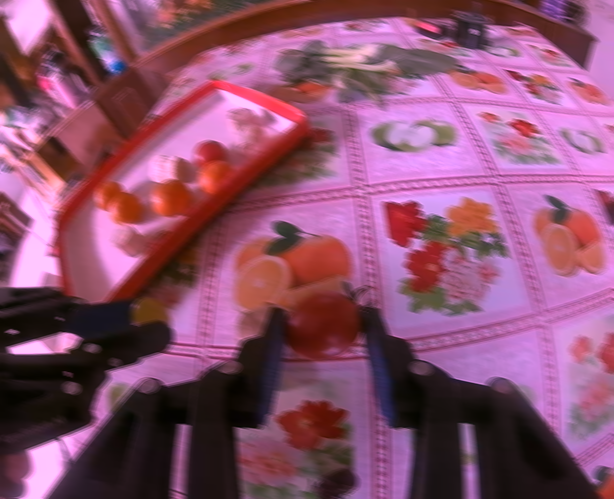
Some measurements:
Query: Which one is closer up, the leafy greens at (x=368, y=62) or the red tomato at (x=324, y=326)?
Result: red tomato
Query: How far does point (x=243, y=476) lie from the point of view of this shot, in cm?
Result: 13.2
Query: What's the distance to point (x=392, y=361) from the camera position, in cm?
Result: 8.1
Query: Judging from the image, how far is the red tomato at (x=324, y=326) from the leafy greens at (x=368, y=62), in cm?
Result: 34.7
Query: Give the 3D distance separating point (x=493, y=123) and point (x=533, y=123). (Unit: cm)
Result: 6.5
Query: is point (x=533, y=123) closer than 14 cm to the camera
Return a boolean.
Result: False
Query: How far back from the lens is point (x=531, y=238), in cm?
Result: 16.0
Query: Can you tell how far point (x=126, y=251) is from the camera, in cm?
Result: 21.4
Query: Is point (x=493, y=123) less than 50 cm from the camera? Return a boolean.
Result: True
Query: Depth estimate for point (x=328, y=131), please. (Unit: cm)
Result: 25.7
